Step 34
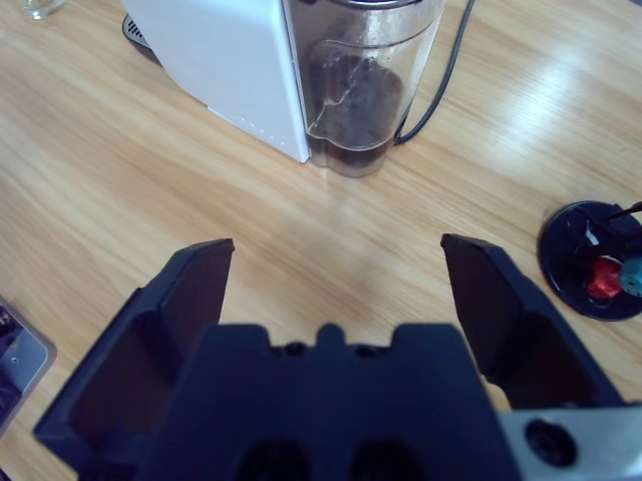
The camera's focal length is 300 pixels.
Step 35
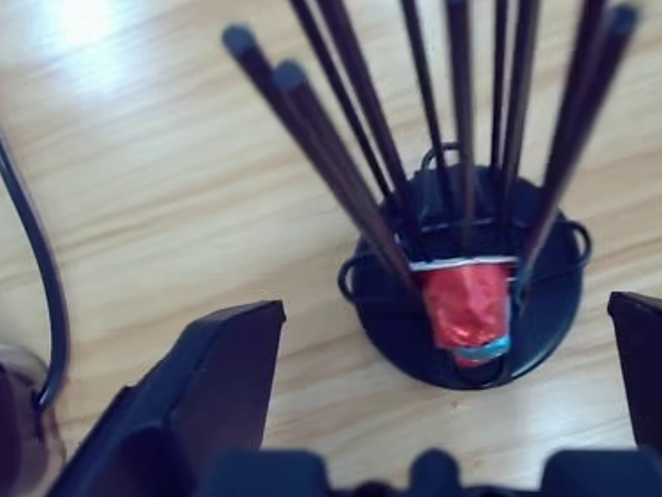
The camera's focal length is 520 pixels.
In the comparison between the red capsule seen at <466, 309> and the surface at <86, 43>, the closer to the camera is the red capsule seen at <466, 309>.
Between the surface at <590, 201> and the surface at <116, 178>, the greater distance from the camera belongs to the surface at <116, 178>.
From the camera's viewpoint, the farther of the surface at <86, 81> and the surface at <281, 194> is the surface at <86, 81>.
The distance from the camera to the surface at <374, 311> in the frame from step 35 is 25.0 centimetres.
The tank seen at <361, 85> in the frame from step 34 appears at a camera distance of 18.5 centimetres.
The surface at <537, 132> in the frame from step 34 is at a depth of 30.1 centimetres.
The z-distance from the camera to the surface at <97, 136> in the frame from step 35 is 32.7 centimetres.
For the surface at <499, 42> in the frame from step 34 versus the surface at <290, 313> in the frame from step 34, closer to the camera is the surface at <290, 313> in the frame from step 34.
